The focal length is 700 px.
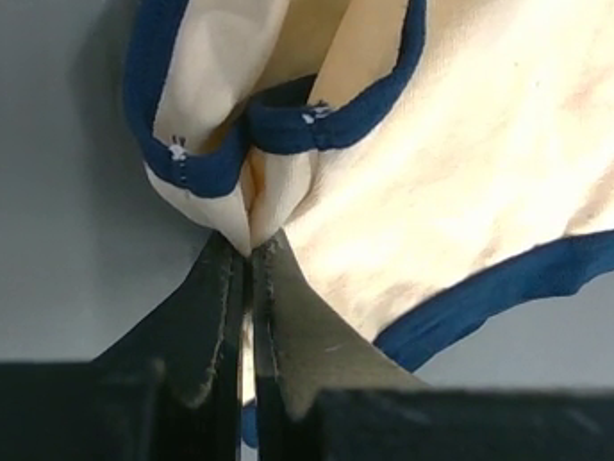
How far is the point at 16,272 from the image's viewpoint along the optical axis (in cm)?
13.6

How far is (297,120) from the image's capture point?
0.399 feet

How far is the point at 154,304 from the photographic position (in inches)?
6.09

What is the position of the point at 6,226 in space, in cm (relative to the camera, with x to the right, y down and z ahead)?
(-5.7, -0.1, 12.9)

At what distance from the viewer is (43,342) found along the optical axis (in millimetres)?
147

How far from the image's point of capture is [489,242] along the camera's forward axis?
176mm

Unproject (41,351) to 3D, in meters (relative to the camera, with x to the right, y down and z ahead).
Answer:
(-0.057, 0.026, 0.148)

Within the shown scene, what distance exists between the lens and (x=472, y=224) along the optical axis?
0.171 metres

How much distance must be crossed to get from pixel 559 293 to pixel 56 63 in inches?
5.46

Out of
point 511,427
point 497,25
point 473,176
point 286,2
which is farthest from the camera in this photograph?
point 473,176

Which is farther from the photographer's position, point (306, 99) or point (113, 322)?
point (113, 322)

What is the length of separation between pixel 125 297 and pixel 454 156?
0.079 metres

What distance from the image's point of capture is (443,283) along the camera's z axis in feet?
0.582

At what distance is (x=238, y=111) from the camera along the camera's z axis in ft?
0.415

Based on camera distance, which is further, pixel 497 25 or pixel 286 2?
pixel 497 25

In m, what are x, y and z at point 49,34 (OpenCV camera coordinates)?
(-0.044, -0.034, 0.114)

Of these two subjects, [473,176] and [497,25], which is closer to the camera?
[497,25]

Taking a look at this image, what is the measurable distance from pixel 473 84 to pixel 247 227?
0.059 meters

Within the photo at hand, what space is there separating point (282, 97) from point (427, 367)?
0.353 feet

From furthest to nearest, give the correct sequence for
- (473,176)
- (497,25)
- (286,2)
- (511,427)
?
(473,176) → (497,25) → (286,2) → (511,427)

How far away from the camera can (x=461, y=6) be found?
5.30 inches

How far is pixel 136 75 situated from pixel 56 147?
22 mm

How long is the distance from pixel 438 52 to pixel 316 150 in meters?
0.033
